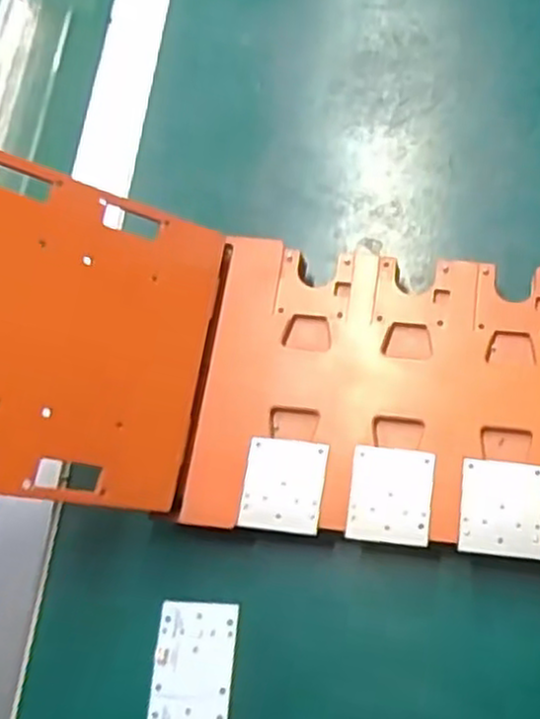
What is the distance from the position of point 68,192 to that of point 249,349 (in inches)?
5.13

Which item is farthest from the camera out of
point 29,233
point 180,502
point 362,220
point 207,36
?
point 207,36

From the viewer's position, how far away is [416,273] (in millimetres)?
456

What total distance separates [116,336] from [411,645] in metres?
0.231

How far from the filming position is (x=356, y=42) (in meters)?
0.500

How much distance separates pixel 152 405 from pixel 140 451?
0.081 ft

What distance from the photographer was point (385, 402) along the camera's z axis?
0.411 meters

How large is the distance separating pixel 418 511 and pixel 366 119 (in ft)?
0.884

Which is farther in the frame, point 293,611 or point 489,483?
point 293,611

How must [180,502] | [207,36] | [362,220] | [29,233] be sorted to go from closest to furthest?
1. [29,233]
2. [180,502]
3. [362,220]
4. [207,36]

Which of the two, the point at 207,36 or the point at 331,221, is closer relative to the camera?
the point at 331,221

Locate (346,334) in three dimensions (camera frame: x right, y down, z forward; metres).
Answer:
(0.047, -0.017, 0.428)

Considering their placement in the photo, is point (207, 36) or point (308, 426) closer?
point (308, 426)

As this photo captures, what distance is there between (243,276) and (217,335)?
3.9cm

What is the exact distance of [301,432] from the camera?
0.419m

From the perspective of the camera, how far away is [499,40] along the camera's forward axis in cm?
48.2

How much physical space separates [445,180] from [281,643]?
29.9 cm

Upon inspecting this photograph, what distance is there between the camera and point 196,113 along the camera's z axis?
52.5cm

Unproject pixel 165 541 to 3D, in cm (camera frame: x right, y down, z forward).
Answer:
(-5.6, 10.1, 45.1)

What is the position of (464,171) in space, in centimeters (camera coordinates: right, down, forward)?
(13.2, -12.9, 46.4)

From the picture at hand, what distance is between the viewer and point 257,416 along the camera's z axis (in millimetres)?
427

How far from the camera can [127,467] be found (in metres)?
0.402

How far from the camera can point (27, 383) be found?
379mm
